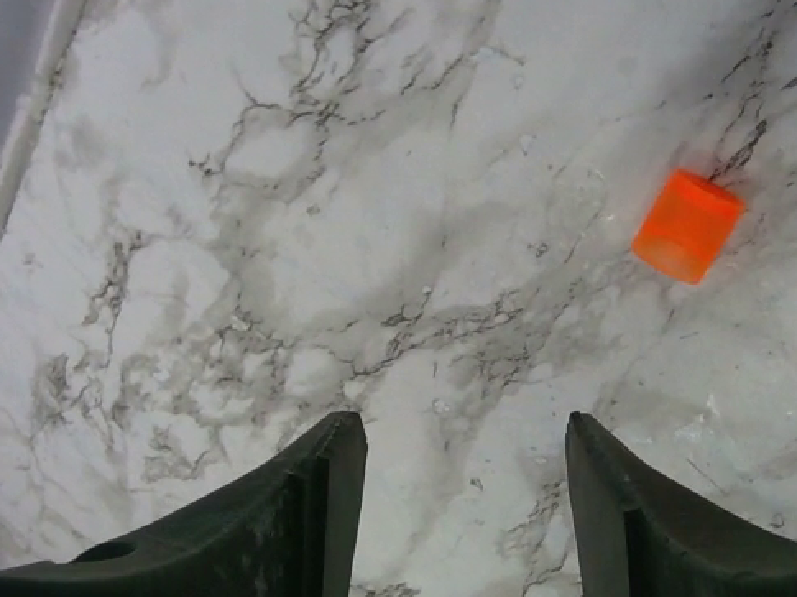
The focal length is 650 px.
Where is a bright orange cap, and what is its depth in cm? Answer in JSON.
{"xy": [692, 217], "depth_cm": 20.9}
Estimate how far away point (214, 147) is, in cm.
29.5
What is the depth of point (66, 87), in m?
0.316
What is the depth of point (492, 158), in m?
0.243
